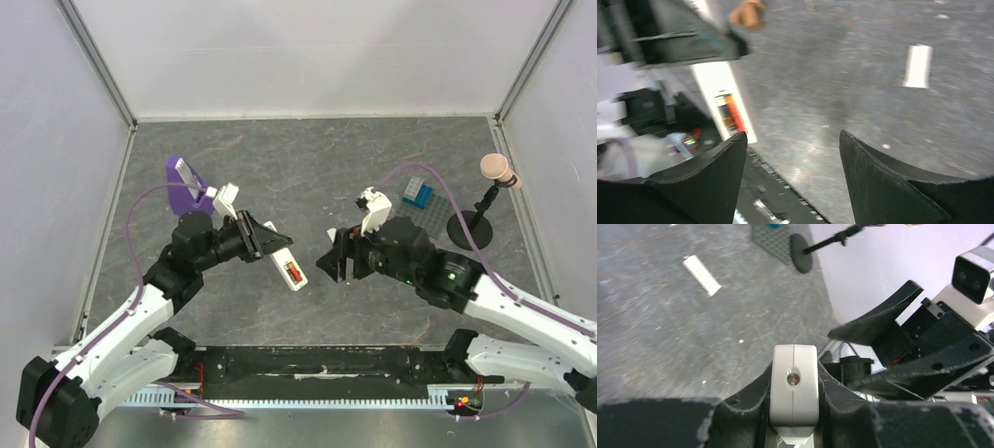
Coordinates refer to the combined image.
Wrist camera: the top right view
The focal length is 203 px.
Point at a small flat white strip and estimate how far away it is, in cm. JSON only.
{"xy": [918, 64], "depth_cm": 29.3}
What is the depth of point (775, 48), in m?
0.412
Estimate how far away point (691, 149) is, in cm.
48.3
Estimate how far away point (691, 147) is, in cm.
48.4
